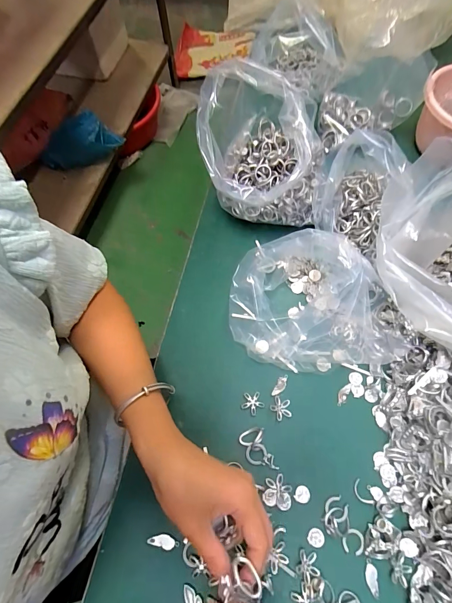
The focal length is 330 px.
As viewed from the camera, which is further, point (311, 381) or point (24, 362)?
point (311, 381)

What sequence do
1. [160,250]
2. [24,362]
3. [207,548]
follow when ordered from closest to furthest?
[24,362] < [207,548] < [160,250]

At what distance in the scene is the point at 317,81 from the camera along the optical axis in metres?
0.573

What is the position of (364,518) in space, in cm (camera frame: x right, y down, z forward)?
(13.6, 21.3, 32.3)

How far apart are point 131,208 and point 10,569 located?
1.340m

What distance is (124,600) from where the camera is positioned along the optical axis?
0.986 feet

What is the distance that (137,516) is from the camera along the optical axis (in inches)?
12.89

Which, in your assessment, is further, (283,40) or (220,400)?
(283,40)

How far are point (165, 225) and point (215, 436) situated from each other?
1092mm

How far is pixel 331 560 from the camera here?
31.3cm

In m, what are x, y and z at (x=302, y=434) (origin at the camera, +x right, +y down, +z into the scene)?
(0.084, 0.145, 0.358)

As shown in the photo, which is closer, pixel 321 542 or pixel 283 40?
pixel 321 542

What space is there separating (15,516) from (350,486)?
295 mm

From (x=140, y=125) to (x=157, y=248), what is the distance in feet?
1.582

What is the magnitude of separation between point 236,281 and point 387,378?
0.205m

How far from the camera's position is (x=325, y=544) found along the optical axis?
31.8 centimetres

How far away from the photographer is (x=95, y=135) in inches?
43.49

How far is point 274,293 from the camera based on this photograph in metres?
0.410

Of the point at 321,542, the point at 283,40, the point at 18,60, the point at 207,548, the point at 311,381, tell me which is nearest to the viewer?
the point at 207,548

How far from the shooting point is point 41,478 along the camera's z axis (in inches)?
8.31

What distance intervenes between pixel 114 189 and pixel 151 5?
1.253 metres

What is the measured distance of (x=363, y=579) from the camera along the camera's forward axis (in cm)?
30.5

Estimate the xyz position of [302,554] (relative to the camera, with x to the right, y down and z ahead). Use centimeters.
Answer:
(7.2, 23.9, 31.1)
